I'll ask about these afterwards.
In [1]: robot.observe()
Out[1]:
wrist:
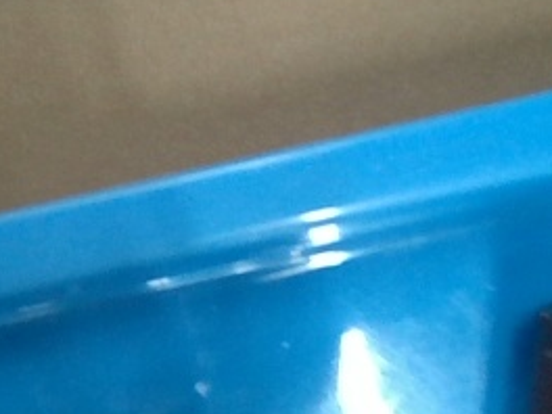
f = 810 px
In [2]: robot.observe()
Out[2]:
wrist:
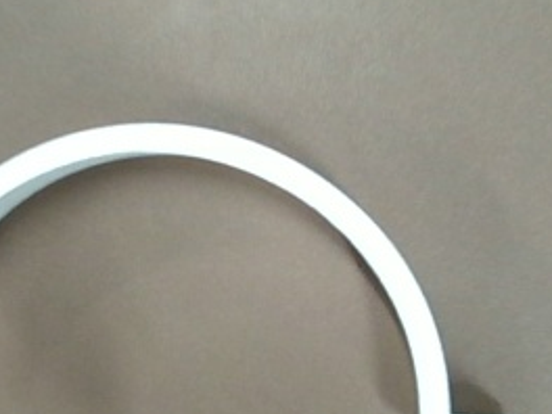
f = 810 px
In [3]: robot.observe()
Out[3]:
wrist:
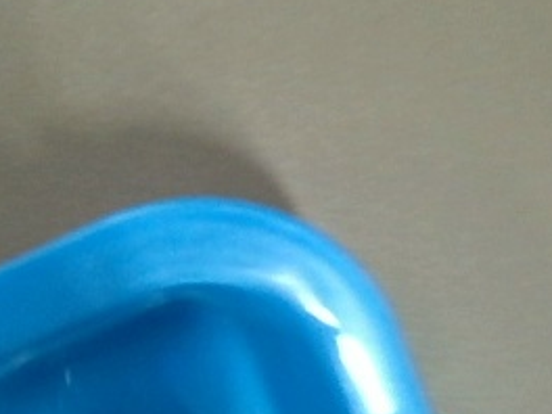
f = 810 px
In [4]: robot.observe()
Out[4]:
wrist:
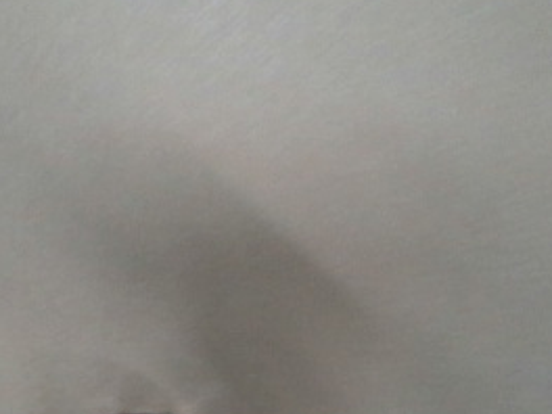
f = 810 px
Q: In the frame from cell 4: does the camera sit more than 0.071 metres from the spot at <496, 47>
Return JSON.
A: {"estimate": true}
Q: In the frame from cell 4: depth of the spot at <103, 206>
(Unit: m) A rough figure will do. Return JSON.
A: {"estimate_m": 0.18}
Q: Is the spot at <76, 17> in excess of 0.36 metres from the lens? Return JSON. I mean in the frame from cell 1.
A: {"estimate": false}
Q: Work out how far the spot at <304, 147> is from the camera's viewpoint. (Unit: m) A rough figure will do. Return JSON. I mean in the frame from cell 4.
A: {"estimate_m": 0.18}
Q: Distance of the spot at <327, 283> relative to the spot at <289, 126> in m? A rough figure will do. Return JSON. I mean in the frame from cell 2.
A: {"estimate_m": 0.05}
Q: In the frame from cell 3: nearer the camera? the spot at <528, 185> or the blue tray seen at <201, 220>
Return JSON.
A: {"estimate": "blue tray seen at <201, 220>"}
